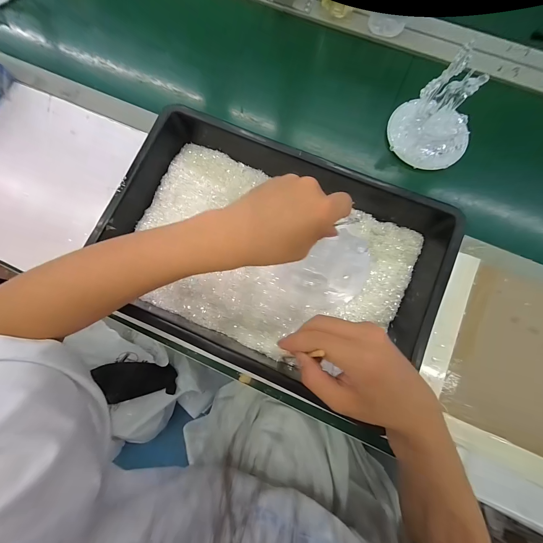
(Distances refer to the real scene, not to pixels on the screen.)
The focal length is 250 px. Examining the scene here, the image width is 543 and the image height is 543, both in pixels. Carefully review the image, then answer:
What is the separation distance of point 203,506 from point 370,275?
1.081 feet

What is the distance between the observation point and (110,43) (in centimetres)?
46.5

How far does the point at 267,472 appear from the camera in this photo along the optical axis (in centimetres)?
38.4

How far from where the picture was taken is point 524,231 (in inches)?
15.27

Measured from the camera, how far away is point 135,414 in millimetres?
812

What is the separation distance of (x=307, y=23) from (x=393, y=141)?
12.51 inches

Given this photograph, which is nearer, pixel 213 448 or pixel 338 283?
pixel 338 283

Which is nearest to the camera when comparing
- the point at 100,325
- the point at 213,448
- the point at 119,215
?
the point at 119,215

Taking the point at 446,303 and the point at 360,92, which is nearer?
the point at 446,303

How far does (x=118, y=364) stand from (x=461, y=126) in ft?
3.096

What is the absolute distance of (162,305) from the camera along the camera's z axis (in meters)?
0.342

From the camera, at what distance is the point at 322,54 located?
53.8cm

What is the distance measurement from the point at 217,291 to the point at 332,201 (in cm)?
19.5

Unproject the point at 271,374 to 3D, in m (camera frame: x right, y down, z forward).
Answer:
(0.000, 0.119, 0.289)

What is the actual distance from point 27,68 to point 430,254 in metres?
0.733

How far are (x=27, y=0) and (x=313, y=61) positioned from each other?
599 mm

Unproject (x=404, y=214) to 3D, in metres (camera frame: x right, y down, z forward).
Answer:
(0.188, -0.080, 0.354)

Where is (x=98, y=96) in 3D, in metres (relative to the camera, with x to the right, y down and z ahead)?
(-0.314, -0.318, 0.456)

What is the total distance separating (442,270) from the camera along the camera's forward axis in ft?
0.949

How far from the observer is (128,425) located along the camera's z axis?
2.612 ft

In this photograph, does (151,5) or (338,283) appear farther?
(151,5)

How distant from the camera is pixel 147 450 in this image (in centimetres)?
97.1

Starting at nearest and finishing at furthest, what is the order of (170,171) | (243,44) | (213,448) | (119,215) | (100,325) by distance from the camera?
(119,215) < (170,171) < (213,448) < (243,44) < (100,325)
